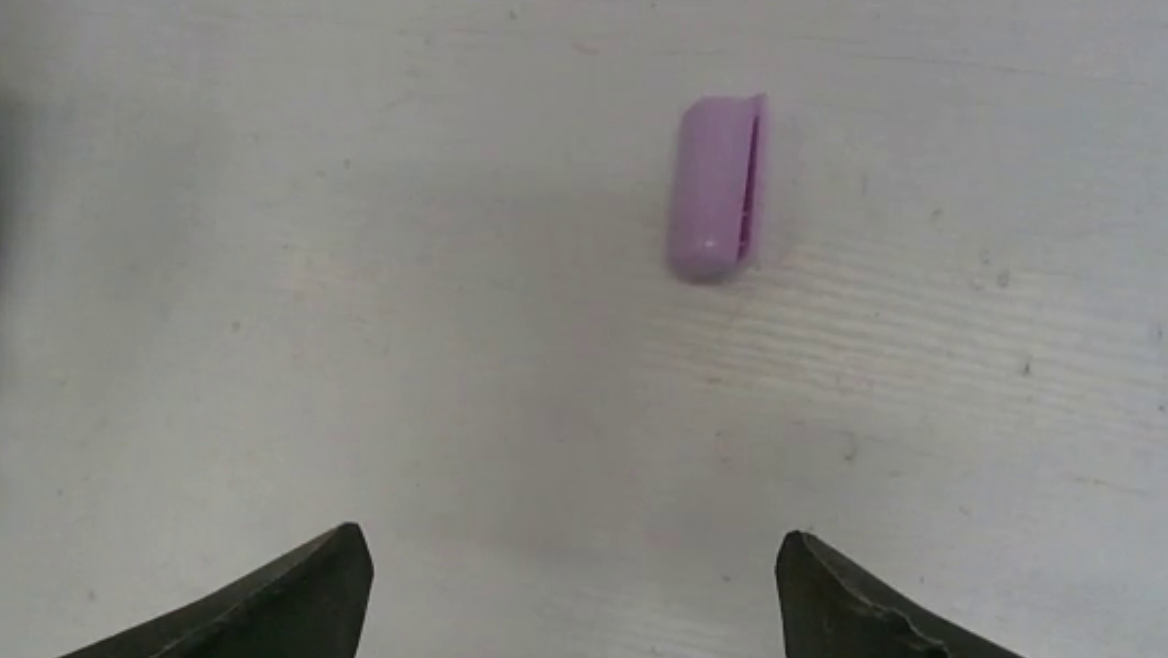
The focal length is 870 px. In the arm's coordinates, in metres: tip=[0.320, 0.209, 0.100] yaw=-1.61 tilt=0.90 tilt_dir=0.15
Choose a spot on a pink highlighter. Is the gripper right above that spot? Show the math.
Pink highlighter: at (722, 128)
Where the gripper would land: (657, 513)
Error right in the image ≈ 0.019 m
Error up in the image ≈ 0.093 m
Image right, in the arm's axes = (cos(yaw), sin(yaw)) = (cos(-1.61), sin(-1.61)) = (-0.039, -0.999)
Image up, in the arm's axes = (-sin(yaw), cos(yaw)) = (0.999, -0.039)
Move = error right × image right + error up × image up = 0.019 × (-0.039, -0.999) + 0.093 × (0.999, -0.039) = (0.092, -0.023) m
New position = tip + move = (0.320, 0.209) + (0.092, -0.023) = (0.412, 0.186) m
Length of the move = √(0.092² + (-0.023)²) = 0.095 m
Lined up (within 0.02 m)? 0.095 ≥ 0.02, so no
